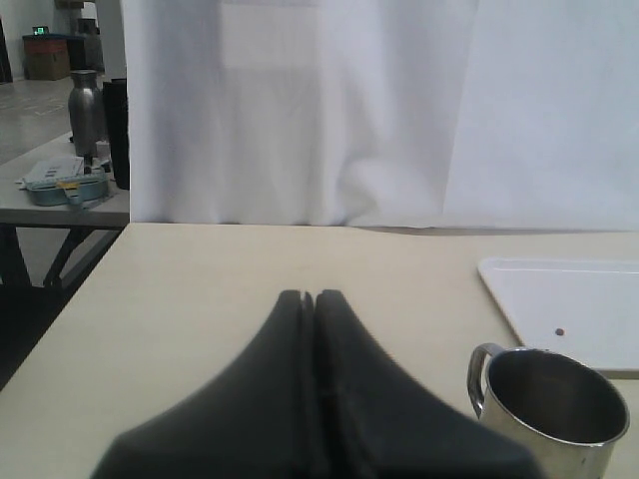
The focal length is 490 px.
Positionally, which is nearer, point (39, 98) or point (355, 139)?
point (355, 139)

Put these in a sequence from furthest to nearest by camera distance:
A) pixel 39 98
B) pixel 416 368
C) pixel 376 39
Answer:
pixel 39 98 → pixel 376 39 → pixel 416 368

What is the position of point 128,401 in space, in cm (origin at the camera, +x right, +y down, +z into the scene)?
(-15.8, 15.3, 41.3)

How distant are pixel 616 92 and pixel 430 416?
712 mm

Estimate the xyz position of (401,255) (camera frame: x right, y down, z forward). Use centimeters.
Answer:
(11.1, 5.1, 65.1)

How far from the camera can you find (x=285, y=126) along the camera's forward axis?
660mm

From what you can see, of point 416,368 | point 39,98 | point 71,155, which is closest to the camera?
point 416,368

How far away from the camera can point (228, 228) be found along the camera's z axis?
71.9cm

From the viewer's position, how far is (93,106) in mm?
1027

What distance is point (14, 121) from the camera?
405.5cm

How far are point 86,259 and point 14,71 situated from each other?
5.064 m

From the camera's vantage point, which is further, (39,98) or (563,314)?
(39,98)

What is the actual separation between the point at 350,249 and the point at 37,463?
0.415 metres

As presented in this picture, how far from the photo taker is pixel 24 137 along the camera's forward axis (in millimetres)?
3620

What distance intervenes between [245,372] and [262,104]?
0.600m

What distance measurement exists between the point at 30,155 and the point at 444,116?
0.900 m

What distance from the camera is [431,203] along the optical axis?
2.305ft

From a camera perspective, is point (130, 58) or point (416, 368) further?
point (130, 58)

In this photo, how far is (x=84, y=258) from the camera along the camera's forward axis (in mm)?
1151

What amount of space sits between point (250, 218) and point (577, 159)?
0.467m

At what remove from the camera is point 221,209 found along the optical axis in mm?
720

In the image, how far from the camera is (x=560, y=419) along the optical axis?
1.065 feet

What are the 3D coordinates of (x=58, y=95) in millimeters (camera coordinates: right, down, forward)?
(-2585, -1216, 4949)
